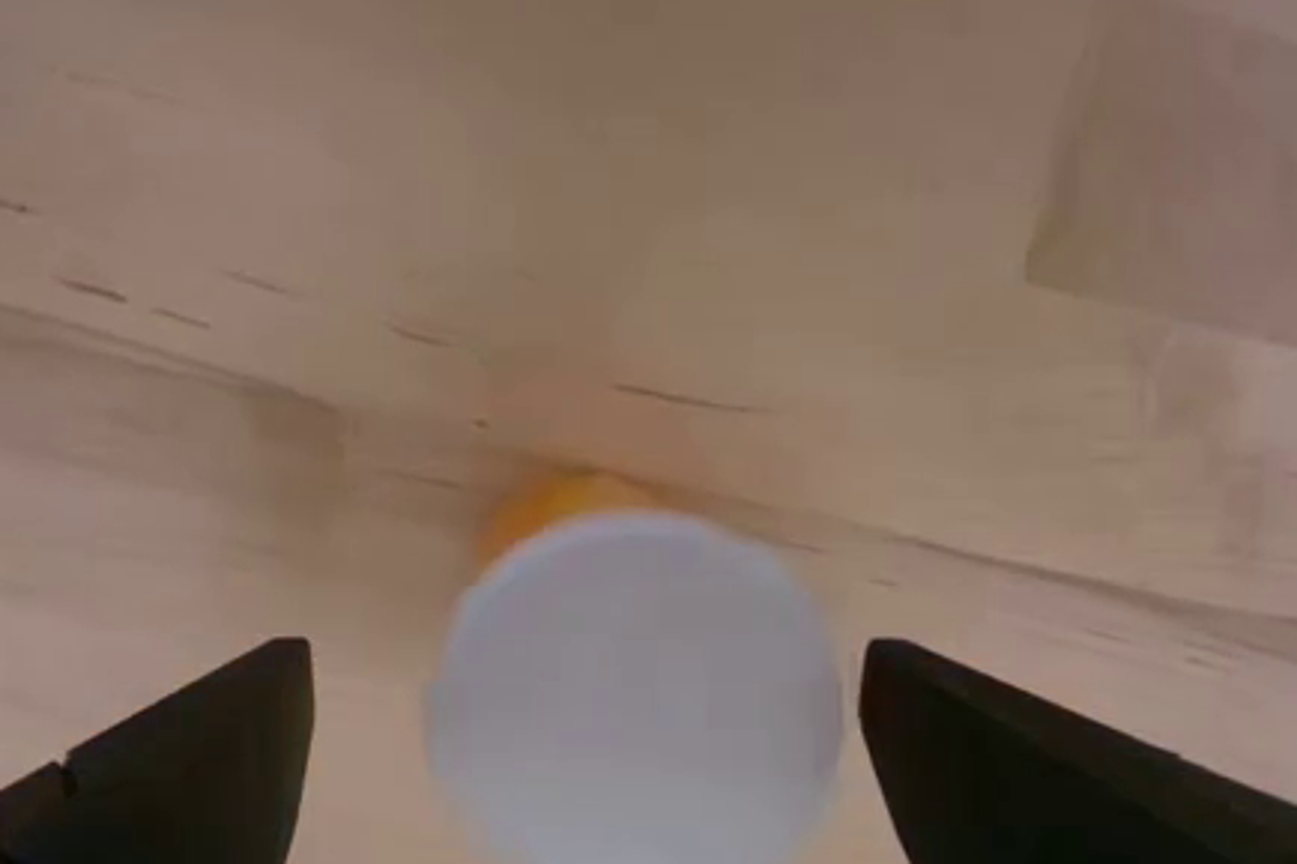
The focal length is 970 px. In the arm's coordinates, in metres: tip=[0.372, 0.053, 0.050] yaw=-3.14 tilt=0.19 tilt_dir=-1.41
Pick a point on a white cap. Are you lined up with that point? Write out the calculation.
White cap: at (638, 716)
Going straight down, the gripper lands at: (598, 673)
Offset right in the image ≈ 0.003 m
Offset up in the image ≈ -0.002 m
Image right, in the arm's axes = (cos(yaw), sin(yaw)) = (cos(-3.14), sin(-3.14)) = (-1.000, -0.002)
Image up, in the arm's axes = (-sin(yaw), cos(yaw)) = (0.002, -1.000)
Move = offset right × image right + offset up × image up = 0.003 × (-1.000, -0.002) + (-0.002) × (0.002, -1.000) = (-0.003, 0.002) m
Goal = tip + move = (0.372, 0.053) + (-0.003, 0.002) = (0.369, 0.055) m
Length of the move = √((-0.003)² + 0.002²) = 0.004 m
Lined up (within 0.02 m)? 0.004 < 0.02, so yes
